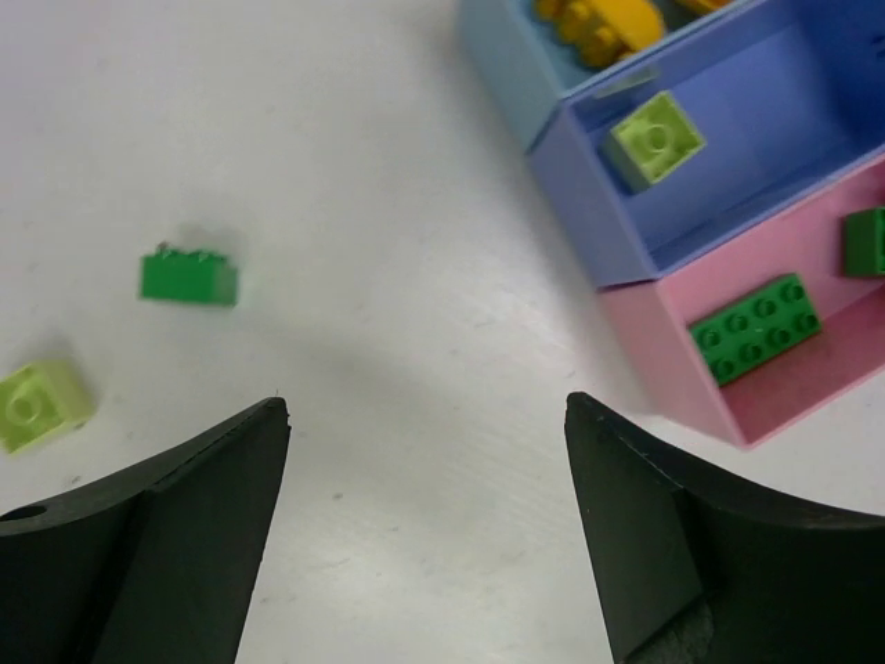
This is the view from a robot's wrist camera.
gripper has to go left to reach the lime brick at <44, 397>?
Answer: yes
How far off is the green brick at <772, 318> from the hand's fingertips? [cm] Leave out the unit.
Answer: 20.5
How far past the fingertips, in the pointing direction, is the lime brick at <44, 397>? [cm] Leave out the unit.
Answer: 5.3
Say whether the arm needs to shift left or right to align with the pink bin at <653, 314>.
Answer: right
